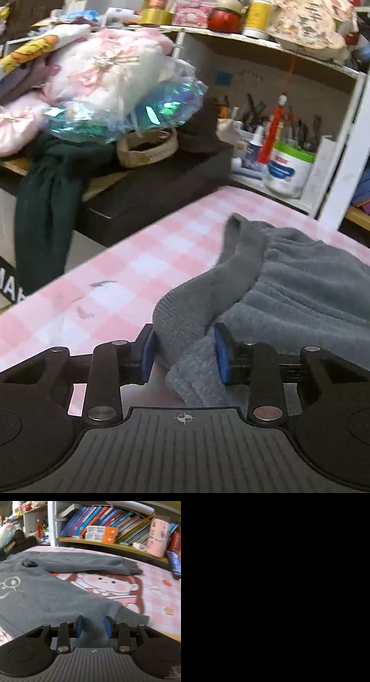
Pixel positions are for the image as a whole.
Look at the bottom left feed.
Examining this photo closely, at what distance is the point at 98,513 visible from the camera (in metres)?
0.425

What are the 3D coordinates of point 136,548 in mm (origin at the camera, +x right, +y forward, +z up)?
(200, 394, 191)

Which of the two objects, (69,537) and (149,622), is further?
(69,537)

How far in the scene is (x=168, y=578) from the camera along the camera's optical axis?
297 mm

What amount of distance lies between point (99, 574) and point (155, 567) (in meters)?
0.250

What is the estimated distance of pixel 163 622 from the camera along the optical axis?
160 millimetres

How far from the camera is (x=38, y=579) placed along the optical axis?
245 mm

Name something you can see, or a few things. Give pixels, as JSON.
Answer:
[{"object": "ribbed cuff", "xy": [132, 615]}]

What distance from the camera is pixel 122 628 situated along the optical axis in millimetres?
81

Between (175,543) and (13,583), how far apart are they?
641 mm

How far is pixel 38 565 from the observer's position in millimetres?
282

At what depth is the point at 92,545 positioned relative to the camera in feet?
1.692

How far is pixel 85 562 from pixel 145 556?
0.929 feet

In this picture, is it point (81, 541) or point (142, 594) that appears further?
point (81, 541)

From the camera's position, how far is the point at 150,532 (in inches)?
12.66

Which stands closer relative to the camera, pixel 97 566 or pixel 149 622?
pixel 149 622

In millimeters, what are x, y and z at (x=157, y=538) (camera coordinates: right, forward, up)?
(261, 306, 213)

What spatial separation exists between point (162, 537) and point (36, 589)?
46.1 cm
